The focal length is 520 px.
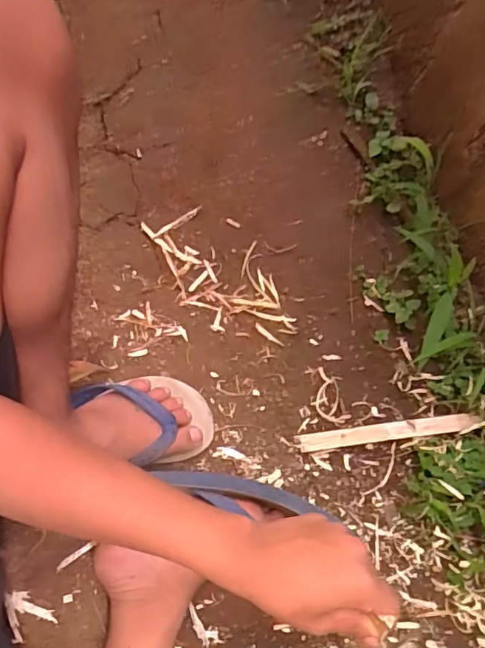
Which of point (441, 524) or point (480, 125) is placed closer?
point (441, 524)

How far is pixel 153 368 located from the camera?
632 mm

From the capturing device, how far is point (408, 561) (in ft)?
1.948

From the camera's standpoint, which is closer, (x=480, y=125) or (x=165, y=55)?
(x=480, y=125)

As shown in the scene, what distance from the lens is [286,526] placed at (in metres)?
0.356

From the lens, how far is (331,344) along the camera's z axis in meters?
0.716

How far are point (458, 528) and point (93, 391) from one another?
46.4 cm

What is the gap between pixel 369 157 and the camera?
2.716ft

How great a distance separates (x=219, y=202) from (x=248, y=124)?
0.157m

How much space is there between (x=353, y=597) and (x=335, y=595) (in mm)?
13

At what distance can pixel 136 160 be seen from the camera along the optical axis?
779mm

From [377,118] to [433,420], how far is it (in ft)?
1.493

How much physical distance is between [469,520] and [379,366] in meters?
0.220

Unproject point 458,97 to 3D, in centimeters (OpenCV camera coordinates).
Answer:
(25.4, -25.5, 74.4)

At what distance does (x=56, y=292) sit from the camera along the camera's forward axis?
36.6cm

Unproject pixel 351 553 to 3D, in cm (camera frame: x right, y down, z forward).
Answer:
(7.4, 16.1, 33.9)

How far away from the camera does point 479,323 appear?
709mm

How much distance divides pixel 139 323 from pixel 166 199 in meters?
0.193

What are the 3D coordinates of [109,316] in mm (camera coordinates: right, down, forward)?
(-170, 0, 645)

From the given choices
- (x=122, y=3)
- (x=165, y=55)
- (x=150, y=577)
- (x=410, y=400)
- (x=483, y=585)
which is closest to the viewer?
(x=150, y=577)

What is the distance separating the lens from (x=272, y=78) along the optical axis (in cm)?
89.7

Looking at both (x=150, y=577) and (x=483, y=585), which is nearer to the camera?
(x=150, y=577)

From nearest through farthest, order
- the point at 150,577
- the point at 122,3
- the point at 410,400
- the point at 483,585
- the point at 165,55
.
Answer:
1. the point at 150,577
2. the point at 483,585
3. the point at 410,400
4. the point at 165,55
5. the point at 122,3
